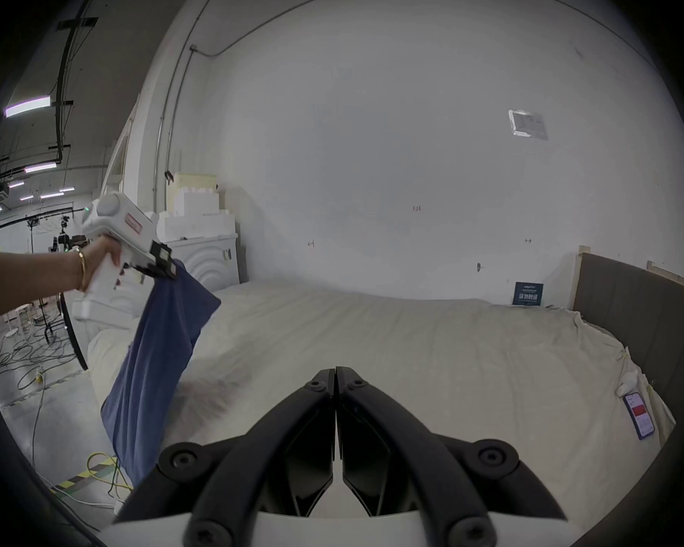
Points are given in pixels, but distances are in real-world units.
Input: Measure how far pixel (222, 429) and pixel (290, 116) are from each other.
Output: approx. 1668 millimeters
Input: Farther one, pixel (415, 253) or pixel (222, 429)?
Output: pixel (415, 253)
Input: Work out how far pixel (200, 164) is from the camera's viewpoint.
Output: approx. 1733 millimeters
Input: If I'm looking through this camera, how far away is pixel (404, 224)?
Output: approx. 1087 millimeters
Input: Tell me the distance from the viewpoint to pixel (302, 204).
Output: approx. 1321 millimeters
